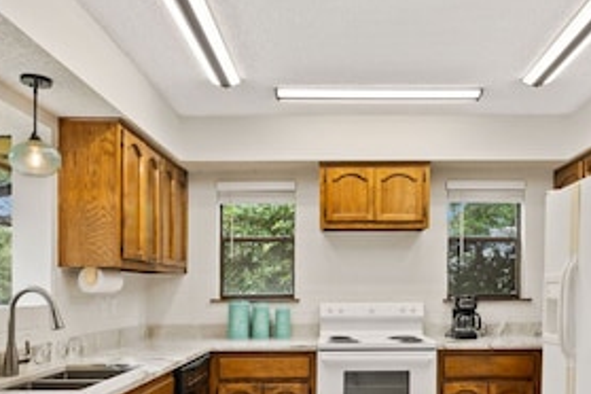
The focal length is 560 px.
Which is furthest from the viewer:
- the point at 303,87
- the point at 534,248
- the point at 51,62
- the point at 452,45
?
the point at 534,248

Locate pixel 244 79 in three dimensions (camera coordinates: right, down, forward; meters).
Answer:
(-0.28, -0.65, 3.46)

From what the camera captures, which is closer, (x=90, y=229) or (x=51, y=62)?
(x=51, y=62)

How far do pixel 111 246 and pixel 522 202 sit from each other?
2.98 m

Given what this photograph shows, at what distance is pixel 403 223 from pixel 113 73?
206 cm

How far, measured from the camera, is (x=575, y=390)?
2.45m

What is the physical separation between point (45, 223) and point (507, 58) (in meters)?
2.58

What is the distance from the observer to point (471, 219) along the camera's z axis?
4.24 m

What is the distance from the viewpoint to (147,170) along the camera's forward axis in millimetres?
3492

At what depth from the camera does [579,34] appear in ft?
8.69

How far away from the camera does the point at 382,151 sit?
394 cm

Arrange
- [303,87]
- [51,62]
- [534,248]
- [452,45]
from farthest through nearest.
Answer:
1. [534,248]
2. [303,87]
3. [452,45]
4. [51,62]

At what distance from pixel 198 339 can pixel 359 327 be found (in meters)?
1.21

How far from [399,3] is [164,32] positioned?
1133 mm

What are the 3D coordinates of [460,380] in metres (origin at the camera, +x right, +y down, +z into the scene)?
(1.09, 1.20, 3.40)

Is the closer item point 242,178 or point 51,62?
point 51,62

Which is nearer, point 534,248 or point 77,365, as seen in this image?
point 77,365

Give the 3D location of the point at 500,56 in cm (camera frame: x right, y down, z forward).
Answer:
(109, -72, 300)

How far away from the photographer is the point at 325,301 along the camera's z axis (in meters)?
4.18

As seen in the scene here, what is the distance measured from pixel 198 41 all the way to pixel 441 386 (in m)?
2.46

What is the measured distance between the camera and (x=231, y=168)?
4.31 meters

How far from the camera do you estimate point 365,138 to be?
3.96 meters

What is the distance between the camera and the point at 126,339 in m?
3.82
